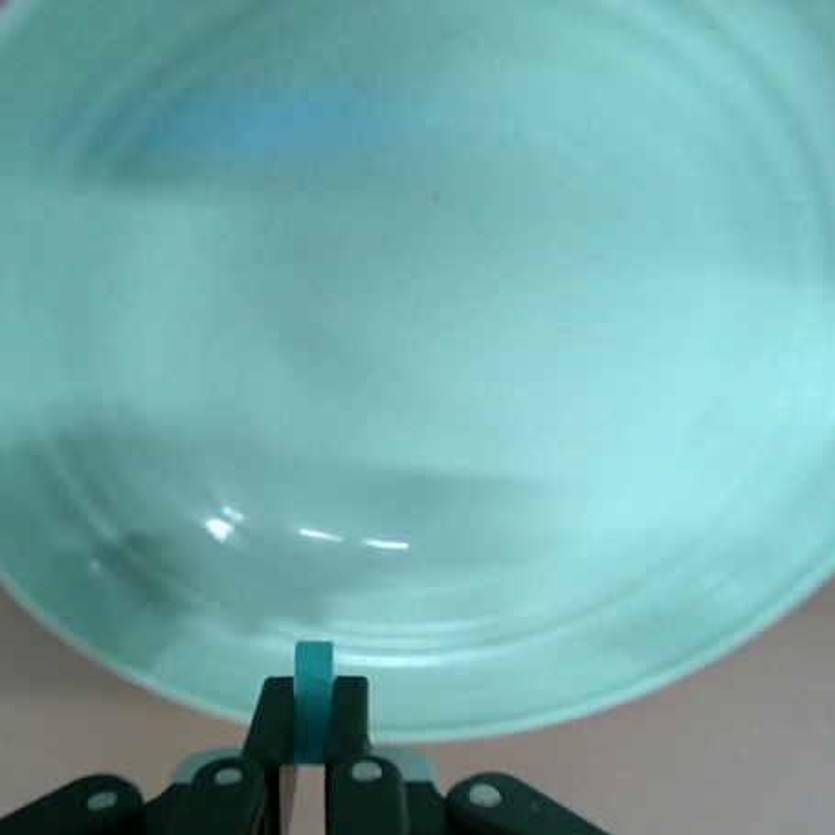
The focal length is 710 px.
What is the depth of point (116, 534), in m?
0.163
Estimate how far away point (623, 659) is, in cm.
18.6
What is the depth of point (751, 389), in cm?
15.3
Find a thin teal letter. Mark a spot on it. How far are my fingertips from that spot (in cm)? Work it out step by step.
Where the fingertips would meet: at (313, 717), depth ≈ 16.4 cm
Thin teal letter: at (311, 678), depth ≈ 15.0 cm
Forward = object depth - fingertip depth = 15.0 - 16.4 = -1.4 cm
Right of the fingertips ≈ 0.0 cm
Down from the fingertips ≈ -1.4 cm
Straight-line distance = √(forward² + right² + down²) = √((-1.4)² + 0.0² + (-1.4)²) = 2.0 cm
